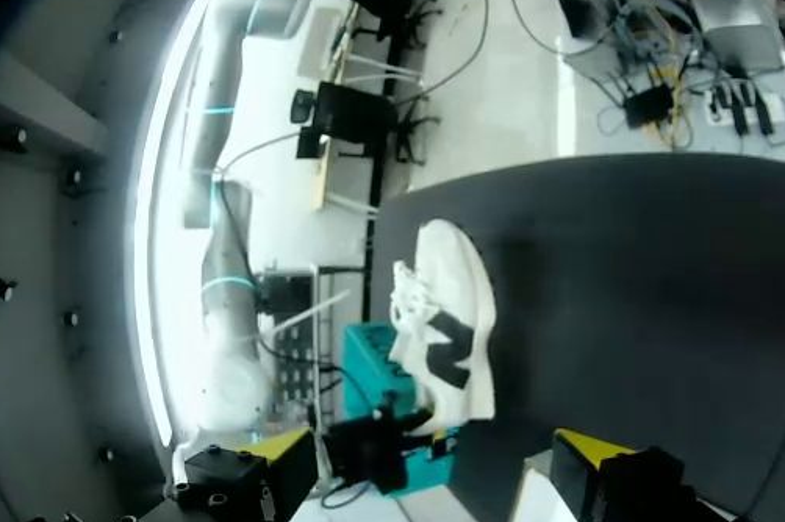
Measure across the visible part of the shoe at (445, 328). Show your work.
Real span ≈ 12.3 cm
Opposite edges: (396, 328), (493, 328)
Span in pixels = 493 − 396 = 97 px
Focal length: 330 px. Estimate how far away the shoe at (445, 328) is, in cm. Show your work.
Depth = focal length × real span / span in pixels = 330 × 12.3 / 97 = 41.8 cm
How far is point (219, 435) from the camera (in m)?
0.308
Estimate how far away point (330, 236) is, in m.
3.163
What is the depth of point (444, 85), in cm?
211.7
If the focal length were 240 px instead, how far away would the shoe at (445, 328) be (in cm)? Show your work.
Depth = focal length × real span / span in pixels = 240 × 12.3 / 97 = 30.4 cm
